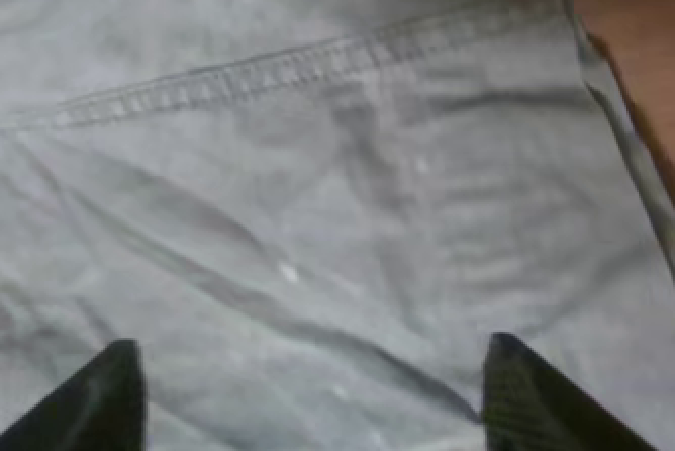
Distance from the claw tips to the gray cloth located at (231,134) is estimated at 0.134 m.
